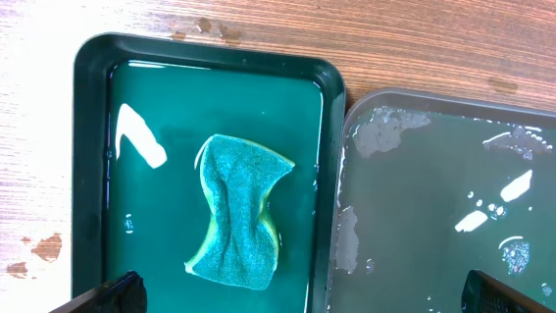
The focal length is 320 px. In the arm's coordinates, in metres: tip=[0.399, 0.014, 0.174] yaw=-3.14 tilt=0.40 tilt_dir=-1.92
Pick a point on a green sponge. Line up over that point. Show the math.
Green sponge: at (237, 229)
Where the gripper would land: (271, 197)
Offset right in the picture ≈ -0.027 m
Offset up in the picture ≈ -0.020 m
Picture right, in the arm's axes = (cos(yaw), sin(yaw)) = (cos(-3.14), sin(-3.14)) = (-1.000, -0.002)
Picture up, in the arm's axes = (-sin(yaw), cos(yaw)) = (0.002, -1.000)
Move = offset right × picture right + offset up × picture up = -0.027 × (-1.000, -0.002) + (-0.020) × (0.002, -1.000) = (0.027, 0.020) m
Goal = tip + move = (0.399, 0.014) + (0.027, 0.020) = (0.426, 0.034) m
Length of the move = √(0.027² + 0.020²) = 0.034 m
Lined up already (within 0.02 m)? 0.034 ≥ 0.02, so no
